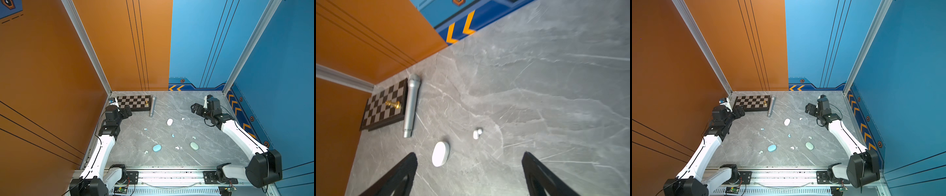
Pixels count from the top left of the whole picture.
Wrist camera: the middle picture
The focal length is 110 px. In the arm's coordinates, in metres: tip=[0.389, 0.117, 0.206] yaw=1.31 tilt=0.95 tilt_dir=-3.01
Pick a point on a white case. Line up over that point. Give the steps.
White case: pixel (440, 154)
Going straight down, the gripper lands at: (507, 147)
Error right in the image ≈ -0.177 m
Error up in the image ≈ -0.017 m
Image right, in the arm's axes = (cos(yaw), sin(yaw)) = (cos(1.31), sin(1.31)) = (0.258, 0.966)
Image up, in the arm's axes = (-sin(yaw), cos(yaw)) = (-0.966, 0.258)
Move = error right · image right + error up · image up = -0.177 · (0.258, 0.966) + (-0.017) · (-0.966, 0.258) = (-0.029, -0.175) m
New position = tip + move = (0.389, 0.117) + (-0.029, -0.175) = (0.360, -0.058) m
Length of the move = √((-0.029)² + (-0.175)²) = 0.177 m
Lined up to begin with (within 0.02 m)? 0.177 ≥ 0.02, so no
